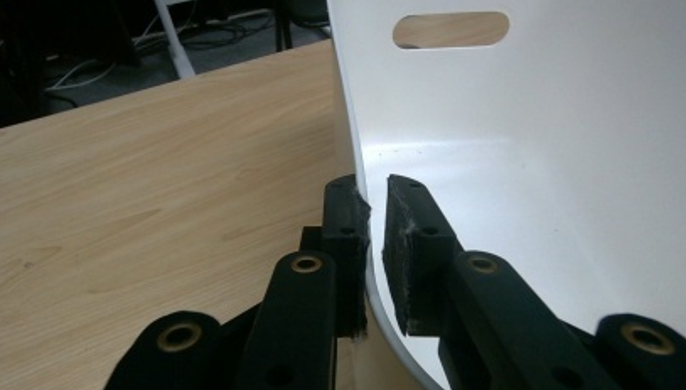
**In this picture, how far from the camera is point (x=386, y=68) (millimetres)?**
276 mm

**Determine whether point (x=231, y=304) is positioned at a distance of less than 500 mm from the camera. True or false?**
true

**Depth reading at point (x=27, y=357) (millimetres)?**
210 mm

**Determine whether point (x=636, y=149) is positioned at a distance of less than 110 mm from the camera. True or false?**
false

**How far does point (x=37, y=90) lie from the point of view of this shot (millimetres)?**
1331 mm

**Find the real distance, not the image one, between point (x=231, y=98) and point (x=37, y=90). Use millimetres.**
1406 mm

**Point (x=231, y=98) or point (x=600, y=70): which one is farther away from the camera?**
point (x=231, y=98)

